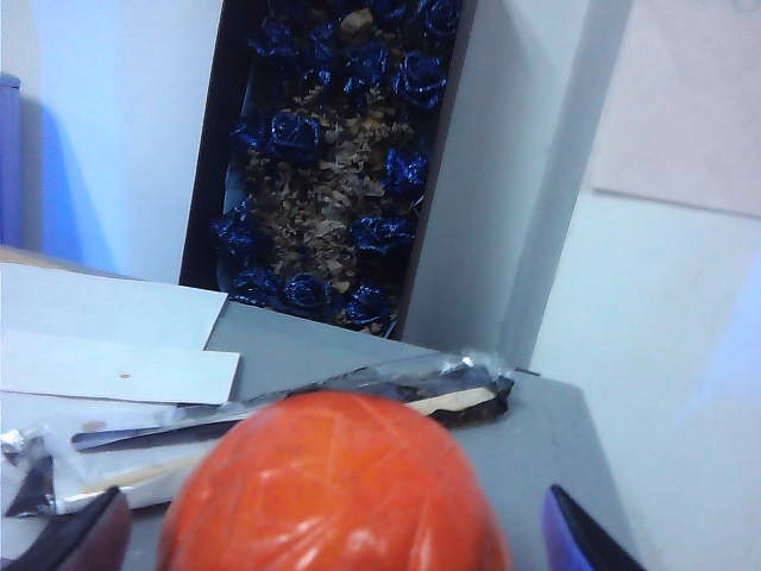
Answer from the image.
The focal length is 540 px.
* **end effector approach offset of the foil wrapper @ 408,388 (mm):** 130
* **the foil wrapper @ 408,388 L/R of the jaws:** right
* **the orange @ 334,482 side-to-side offset from the fingertips (mm; use signs: + is right):** -1
